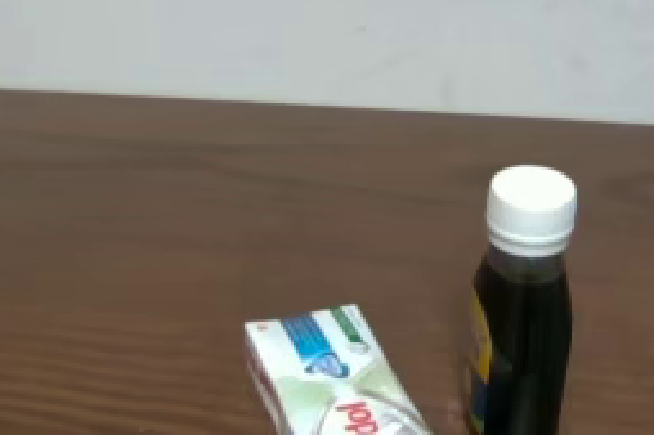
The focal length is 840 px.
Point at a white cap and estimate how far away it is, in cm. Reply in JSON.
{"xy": [534, 191], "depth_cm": 27.7}
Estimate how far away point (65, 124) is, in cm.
59.7
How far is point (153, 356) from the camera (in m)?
0.378
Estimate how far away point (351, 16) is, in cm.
56.8
